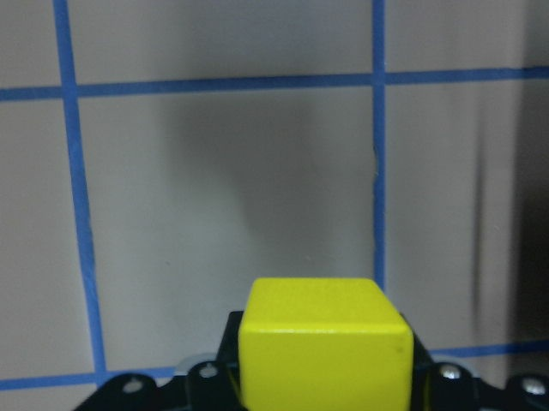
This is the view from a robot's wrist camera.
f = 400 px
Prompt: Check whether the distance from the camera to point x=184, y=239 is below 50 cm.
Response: yep

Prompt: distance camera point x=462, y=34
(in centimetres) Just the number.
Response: 31

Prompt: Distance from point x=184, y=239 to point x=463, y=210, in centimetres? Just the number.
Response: 23

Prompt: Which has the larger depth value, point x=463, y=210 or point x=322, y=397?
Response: point x=463, y=210

